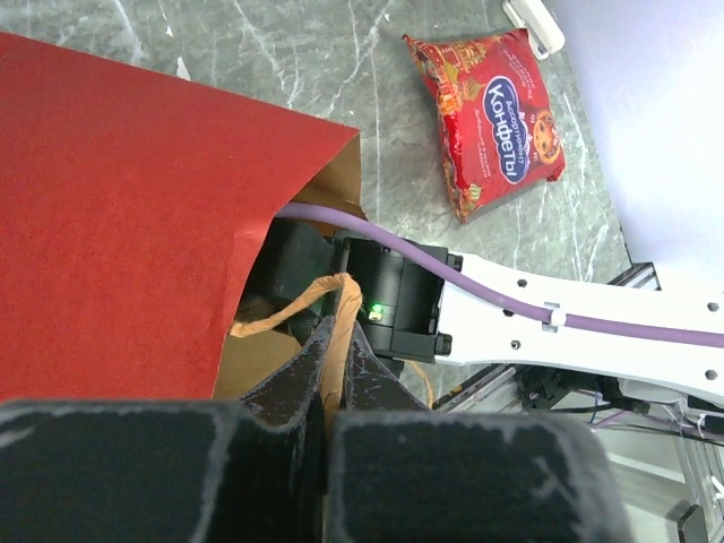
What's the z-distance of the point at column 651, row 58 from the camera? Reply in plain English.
Its depth is about 658 millimetres.
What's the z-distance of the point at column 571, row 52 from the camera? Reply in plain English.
Its depth is about 744 millimetres.
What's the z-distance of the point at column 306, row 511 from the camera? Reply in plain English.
Its depth is about 67 millimetres.
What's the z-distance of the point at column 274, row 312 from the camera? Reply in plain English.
Its depth is about 201 millimetres.
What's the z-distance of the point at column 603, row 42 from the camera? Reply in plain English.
Its depth is about 701 millimetres.
